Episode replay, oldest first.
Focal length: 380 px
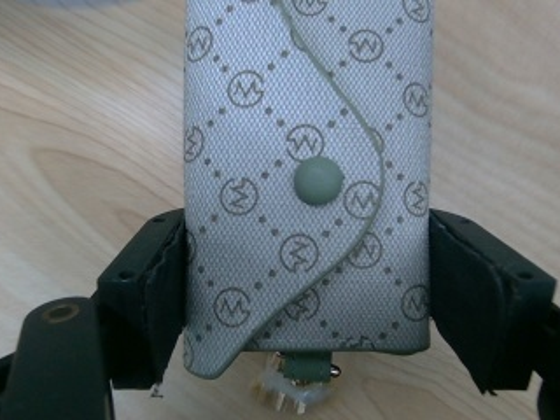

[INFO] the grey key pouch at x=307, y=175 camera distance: 8.1 centimeters.
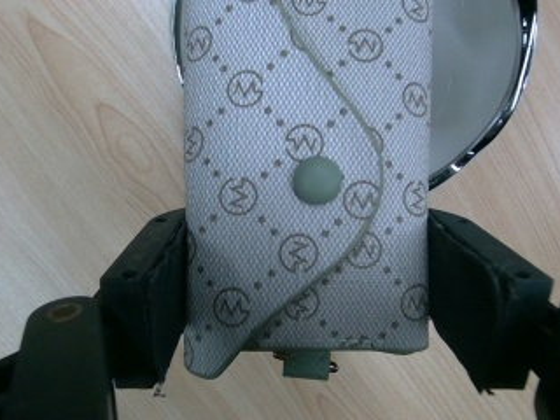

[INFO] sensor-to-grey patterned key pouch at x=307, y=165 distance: 8.3 centimeters.
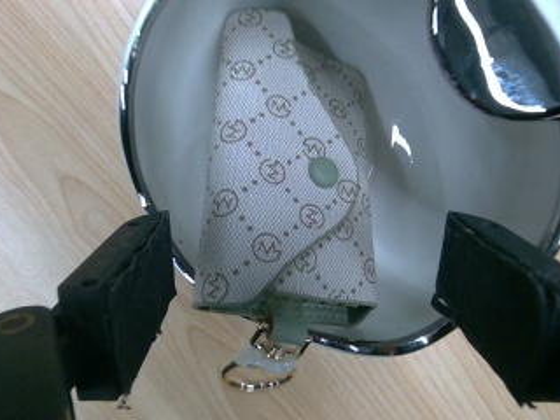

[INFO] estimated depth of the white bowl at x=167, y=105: 12.4 centimeters.
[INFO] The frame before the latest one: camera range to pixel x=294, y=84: 8.3 centimeters.
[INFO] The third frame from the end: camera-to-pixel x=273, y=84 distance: 8.2 centimeters.
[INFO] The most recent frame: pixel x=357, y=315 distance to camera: 12.7 centimeters.
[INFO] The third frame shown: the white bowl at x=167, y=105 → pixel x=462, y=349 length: 20.8 centimeters.
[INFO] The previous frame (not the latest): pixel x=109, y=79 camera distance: 20.8 centimeters.
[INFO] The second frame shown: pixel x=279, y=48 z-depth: 8.3 centimeters.
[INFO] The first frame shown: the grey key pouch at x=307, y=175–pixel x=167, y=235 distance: 3.3 centimeters.
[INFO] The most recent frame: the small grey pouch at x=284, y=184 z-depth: 11.7 centimeters.
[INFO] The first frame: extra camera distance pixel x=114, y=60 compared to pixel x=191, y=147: 5.8 centimeters.
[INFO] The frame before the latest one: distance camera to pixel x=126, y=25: 20.8 centimeters.
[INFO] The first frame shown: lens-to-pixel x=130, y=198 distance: 14.1 centimeters.
